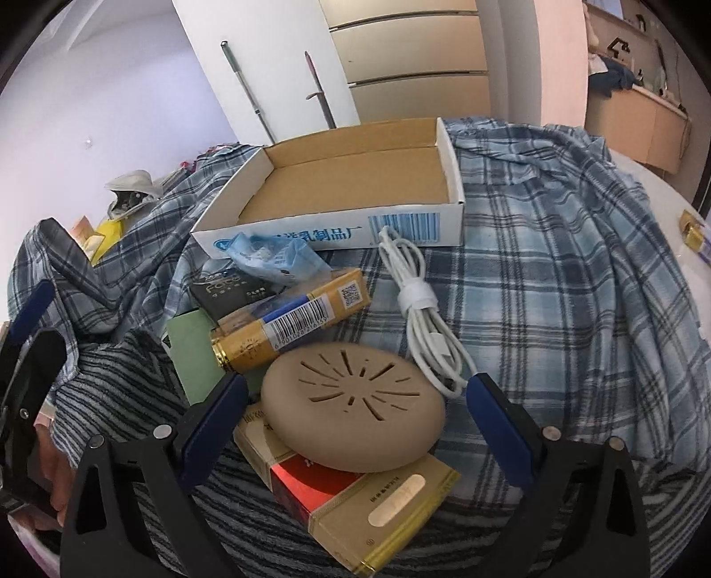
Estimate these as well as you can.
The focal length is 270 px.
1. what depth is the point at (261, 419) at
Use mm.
104
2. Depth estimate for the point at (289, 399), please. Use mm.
95
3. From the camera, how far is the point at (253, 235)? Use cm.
20.9
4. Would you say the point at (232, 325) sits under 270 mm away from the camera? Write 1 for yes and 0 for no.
1
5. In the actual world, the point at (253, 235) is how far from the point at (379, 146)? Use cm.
20.7
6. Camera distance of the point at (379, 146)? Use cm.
30.9
